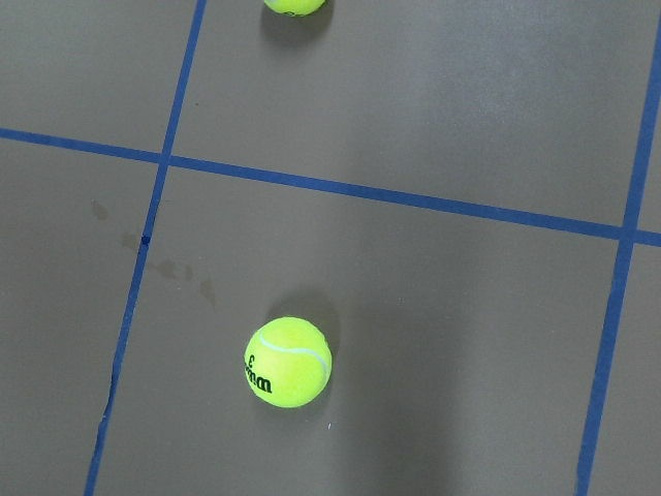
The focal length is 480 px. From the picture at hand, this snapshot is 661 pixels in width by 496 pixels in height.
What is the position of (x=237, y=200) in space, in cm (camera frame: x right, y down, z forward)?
(-8.6, -4.1, 43.6)

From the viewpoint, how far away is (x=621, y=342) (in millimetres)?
354

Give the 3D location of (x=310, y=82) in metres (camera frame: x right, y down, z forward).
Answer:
(-0.018, -0.148, 0.429)

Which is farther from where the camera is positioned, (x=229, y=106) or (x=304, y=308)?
(x=229, y=106)

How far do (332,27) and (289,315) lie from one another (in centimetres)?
26.1

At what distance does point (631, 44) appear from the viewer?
36.9 centimetres

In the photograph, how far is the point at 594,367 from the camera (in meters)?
0.357

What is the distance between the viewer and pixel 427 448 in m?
0.379

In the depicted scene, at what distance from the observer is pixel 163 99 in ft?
1.519

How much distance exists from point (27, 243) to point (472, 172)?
0.440m

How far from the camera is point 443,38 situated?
1.326ft

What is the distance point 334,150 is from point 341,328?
0.507ft

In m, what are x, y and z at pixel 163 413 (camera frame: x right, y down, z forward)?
(-0.152, 0.153, 0.435)

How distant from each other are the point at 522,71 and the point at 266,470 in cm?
39.5

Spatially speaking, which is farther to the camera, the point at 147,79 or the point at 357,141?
the point at 147,79

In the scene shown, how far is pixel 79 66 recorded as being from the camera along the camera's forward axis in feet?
1.607

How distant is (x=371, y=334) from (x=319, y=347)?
0.057 m

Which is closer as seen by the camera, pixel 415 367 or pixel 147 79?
pixel 415 367

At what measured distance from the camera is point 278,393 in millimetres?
348

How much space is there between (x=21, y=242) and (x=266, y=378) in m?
0.321

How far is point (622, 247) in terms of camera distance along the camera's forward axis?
360 mm
